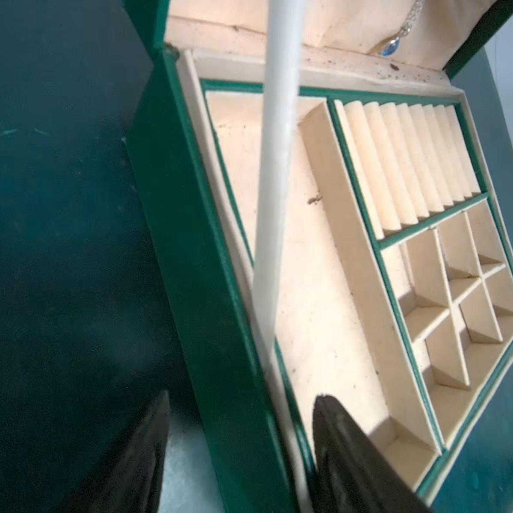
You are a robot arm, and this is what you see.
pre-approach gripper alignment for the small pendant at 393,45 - right 8 cm / up 11 cm
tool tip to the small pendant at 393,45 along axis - 13 cm
